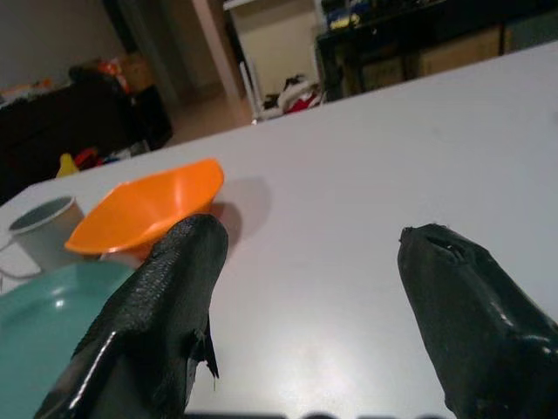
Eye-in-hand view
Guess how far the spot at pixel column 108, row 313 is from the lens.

Approximately 6 centimeters.

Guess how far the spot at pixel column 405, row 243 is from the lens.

Approximately 10 centimeters.

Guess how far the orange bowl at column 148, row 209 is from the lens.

Approximately 44 centimeters.

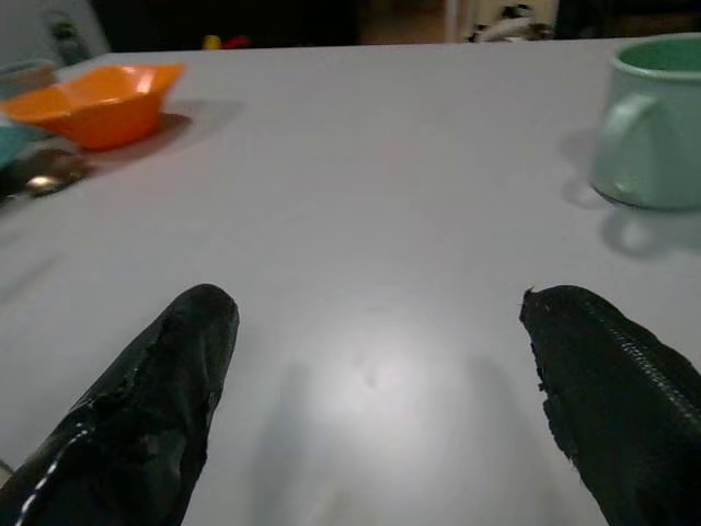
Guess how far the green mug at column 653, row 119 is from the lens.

Approximately 22 centimeters.

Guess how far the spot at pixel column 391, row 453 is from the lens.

Approximately 16 centimeters.

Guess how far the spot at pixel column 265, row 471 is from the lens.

Approximately 16 centimeters.

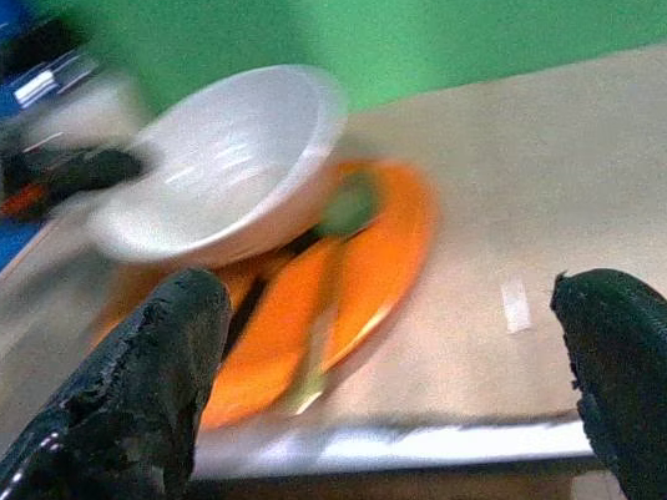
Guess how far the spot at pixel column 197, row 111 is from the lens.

Approximately 37 centimeters.

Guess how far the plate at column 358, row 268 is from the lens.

Approximately 29 centimeters.

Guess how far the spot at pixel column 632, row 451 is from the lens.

Approximately 7 centimeters.

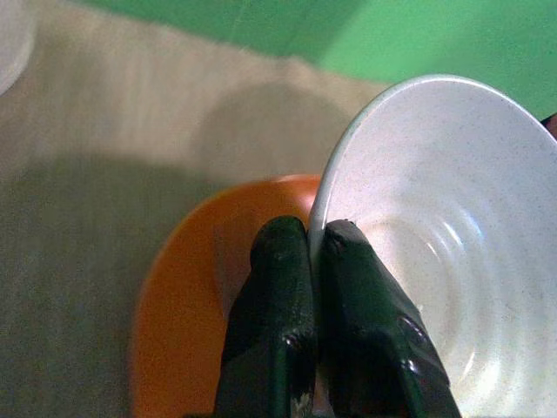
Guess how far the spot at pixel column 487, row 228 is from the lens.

Approximately 17 centimeters.

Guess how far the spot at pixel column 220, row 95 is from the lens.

Approximately 24 centimeters.

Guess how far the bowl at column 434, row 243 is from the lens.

Approximately 17 centimeters.

